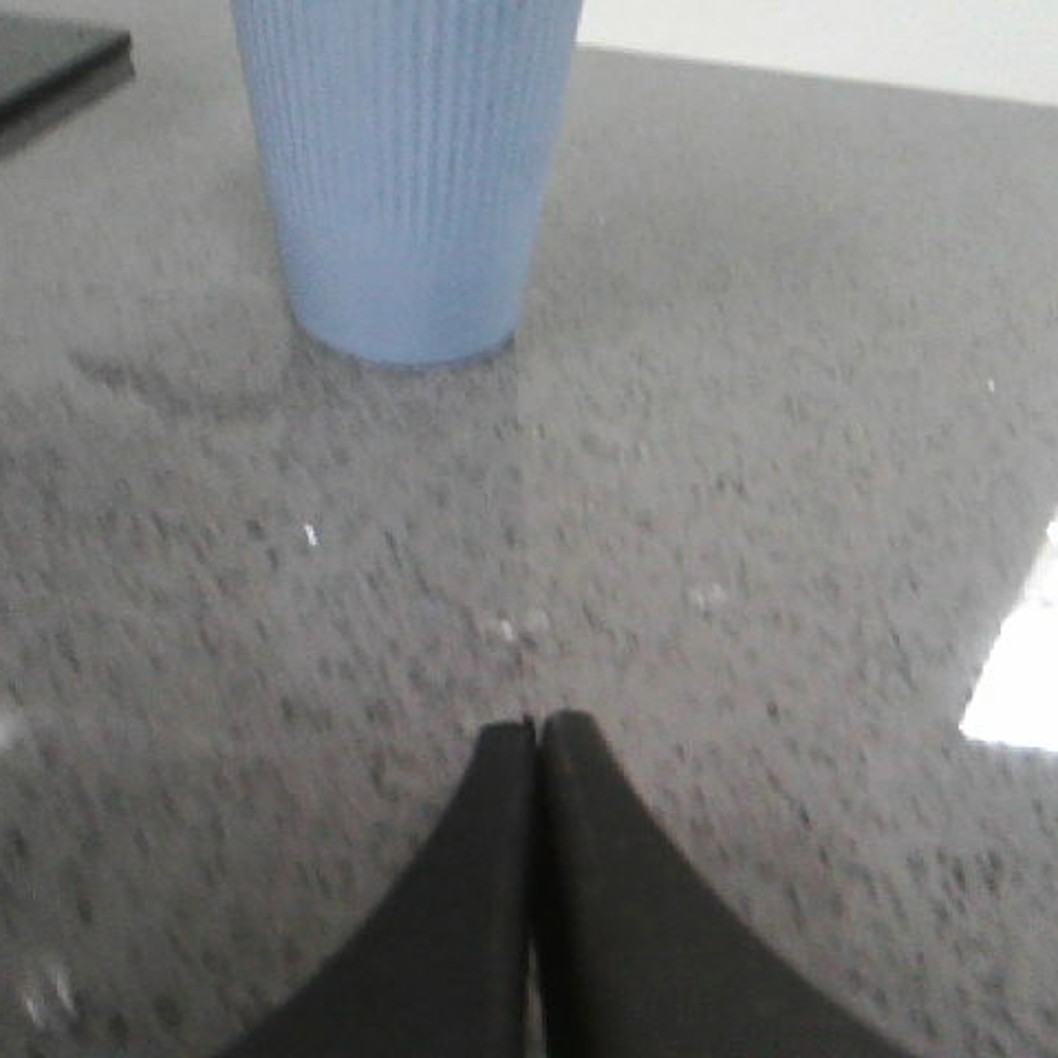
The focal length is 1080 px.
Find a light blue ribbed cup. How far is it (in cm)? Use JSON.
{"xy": [406, 115], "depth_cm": 21.0}
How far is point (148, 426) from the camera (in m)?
0.229
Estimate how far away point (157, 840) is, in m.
0.150
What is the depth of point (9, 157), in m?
0.339
